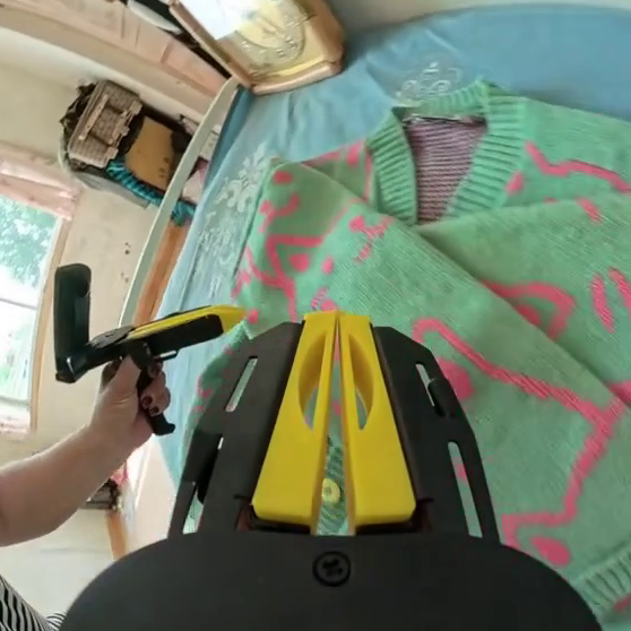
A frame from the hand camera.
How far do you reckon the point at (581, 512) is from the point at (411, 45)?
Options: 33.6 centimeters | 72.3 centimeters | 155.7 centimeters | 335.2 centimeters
72.3 centimeters
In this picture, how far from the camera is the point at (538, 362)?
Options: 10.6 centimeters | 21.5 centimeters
21.5 centimeters
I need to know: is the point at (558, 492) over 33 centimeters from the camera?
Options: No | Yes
No
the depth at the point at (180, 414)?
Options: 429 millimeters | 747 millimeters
747 millimeters
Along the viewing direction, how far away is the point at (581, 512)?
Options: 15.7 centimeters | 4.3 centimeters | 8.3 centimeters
15.7 centimeters
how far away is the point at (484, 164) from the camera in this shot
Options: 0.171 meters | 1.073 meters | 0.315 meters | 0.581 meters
0.315 meters
